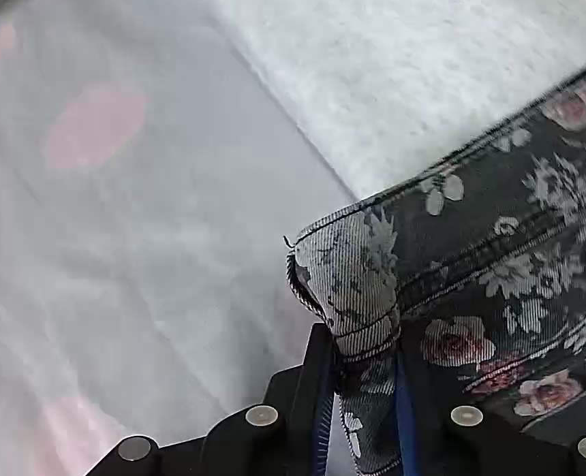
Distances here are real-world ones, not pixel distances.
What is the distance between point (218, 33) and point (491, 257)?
0.218 metres

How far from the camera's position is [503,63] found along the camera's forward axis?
14.0cm

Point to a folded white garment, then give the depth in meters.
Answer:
(430, 38), 0.151 meters

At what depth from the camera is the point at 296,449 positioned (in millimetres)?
74

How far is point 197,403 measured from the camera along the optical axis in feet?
0.553

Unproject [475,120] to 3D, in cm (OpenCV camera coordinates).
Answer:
(6.7, -4.4, 14.2)

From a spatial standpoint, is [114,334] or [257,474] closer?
[257,474]

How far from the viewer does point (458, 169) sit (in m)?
0.137

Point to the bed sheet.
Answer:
(55,242)

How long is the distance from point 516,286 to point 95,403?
0.614ft

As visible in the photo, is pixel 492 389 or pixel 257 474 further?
pixel 492 389

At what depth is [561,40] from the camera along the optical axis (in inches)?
5.21

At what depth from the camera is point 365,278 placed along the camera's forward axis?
0.120 metres

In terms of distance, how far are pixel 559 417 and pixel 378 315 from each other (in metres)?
0.084

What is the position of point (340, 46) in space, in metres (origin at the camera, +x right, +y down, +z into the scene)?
(0.018, -0.083, 0.167)

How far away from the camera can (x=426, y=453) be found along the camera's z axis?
0.228 feet

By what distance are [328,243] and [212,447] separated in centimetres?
7.1

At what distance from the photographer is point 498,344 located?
12.9 cm
